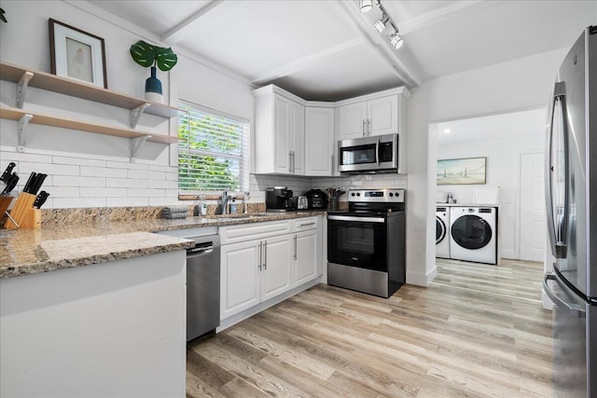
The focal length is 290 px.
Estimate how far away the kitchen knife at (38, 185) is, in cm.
168.9
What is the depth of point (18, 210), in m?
1.625
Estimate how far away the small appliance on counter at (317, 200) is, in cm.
407.8
